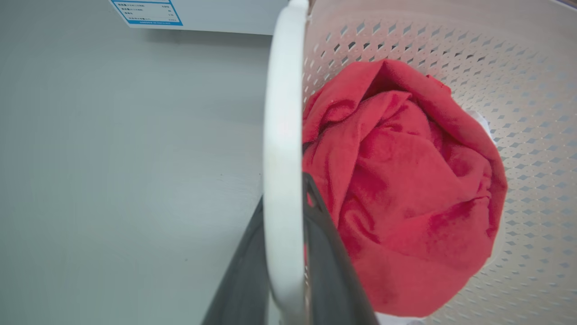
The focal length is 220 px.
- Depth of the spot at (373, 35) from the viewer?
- 16.8 centimeters
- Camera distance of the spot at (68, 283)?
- 23.1 centimeters
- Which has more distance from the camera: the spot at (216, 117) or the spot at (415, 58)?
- the spot at (216, 117)
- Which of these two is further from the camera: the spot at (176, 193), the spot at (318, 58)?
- the spot at (176, 193)
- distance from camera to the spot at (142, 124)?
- 24.9 centimeters
